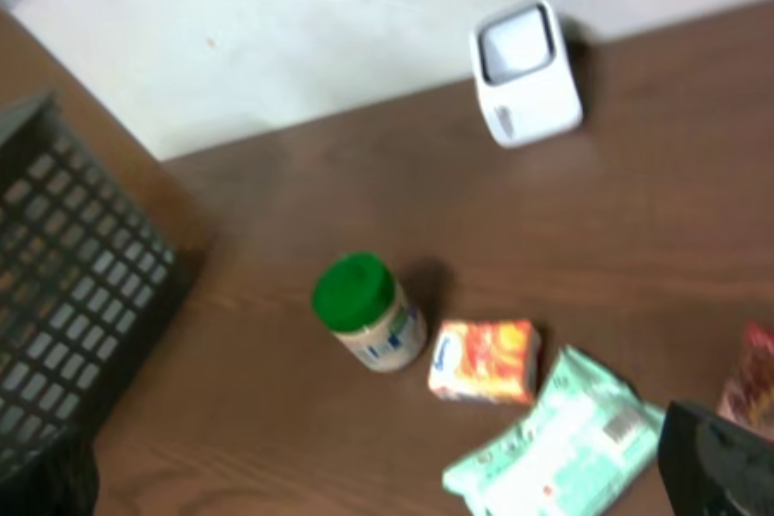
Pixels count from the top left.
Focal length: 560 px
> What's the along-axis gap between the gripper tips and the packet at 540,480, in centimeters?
16.4 cm
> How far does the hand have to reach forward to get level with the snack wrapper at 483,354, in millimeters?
259 mm
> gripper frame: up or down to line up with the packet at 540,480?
down
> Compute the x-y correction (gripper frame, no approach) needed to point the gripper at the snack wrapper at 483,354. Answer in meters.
0.081 m to the right, 0.157 m down
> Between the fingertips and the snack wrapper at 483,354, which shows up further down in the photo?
the fingertips
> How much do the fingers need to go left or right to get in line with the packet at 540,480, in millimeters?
99 mm to the right
